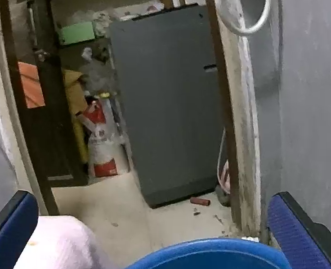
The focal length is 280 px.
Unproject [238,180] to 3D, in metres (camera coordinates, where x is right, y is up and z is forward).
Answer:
(0.253, -0.162, 0.934)

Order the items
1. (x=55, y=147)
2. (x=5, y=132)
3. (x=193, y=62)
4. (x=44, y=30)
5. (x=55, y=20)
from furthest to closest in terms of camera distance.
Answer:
(x=55, y=20) > (x=55, y=147) > (x=44, y=30) > (x=193, y=62) > (x=5, y=132)

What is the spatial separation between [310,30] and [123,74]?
0.724 m

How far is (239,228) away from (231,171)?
22.9cm

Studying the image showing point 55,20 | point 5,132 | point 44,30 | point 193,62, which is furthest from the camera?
point 55,20

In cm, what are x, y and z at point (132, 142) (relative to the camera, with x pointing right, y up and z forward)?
(-13.6, -3.3, 115.8)

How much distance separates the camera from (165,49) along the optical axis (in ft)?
3.578

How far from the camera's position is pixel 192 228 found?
1.086 meters

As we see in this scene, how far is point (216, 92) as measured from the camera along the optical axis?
1182 millimetres

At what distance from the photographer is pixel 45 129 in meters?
1.535

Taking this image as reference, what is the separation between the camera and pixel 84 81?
5.515ft

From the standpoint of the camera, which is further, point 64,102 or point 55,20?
point 55,20

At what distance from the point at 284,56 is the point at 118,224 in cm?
96.9

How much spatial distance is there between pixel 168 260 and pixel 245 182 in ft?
1.910

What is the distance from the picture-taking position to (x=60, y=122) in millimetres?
1542

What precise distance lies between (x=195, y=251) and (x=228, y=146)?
61.7 cm

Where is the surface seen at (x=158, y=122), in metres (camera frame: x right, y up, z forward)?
(-0.031, 0.051, 1.155)

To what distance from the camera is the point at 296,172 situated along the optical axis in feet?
2.591

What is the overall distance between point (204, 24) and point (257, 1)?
0.421 m

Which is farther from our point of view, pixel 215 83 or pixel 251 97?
pixel 215 83

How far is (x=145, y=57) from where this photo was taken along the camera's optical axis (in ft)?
3.540

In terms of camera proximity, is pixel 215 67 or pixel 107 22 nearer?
pixel 215 67

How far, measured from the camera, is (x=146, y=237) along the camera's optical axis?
3.567 ft
